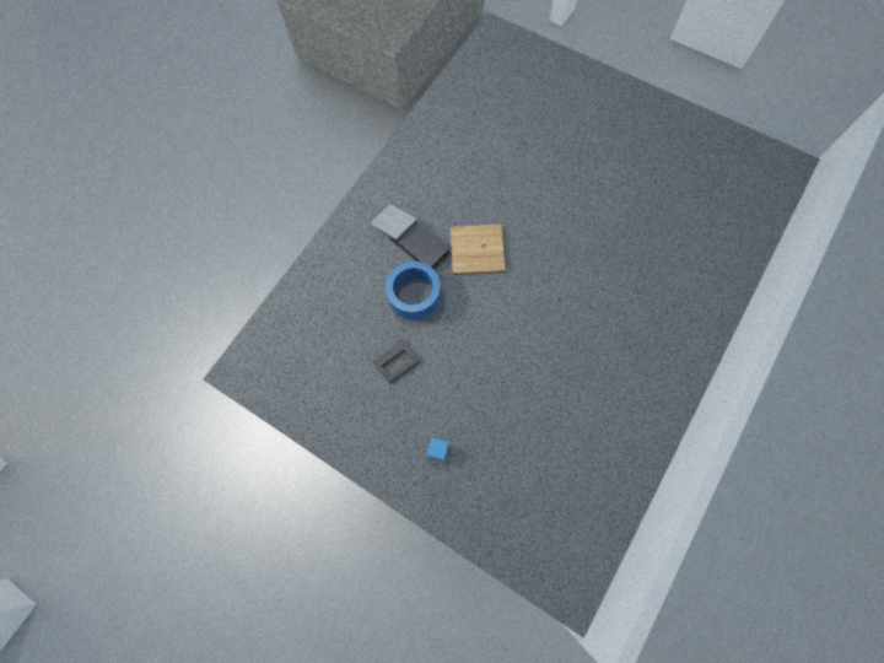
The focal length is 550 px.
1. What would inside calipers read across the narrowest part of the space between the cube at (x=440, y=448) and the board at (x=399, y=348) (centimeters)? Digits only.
13
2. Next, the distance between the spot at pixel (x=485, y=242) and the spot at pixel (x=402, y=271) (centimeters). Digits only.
18
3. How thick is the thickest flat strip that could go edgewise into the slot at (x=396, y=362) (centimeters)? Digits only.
3
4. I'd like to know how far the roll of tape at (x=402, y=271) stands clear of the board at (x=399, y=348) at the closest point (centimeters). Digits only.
4
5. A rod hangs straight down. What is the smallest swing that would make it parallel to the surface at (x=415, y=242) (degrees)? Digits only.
90
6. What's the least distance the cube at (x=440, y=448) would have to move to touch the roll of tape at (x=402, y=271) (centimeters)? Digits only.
23
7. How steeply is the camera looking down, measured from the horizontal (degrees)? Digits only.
71
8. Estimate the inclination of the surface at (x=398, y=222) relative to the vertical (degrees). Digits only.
70
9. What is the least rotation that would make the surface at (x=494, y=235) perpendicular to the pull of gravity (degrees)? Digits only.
0
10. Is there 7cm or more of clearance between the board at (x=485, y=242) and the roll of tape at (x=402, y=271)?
no
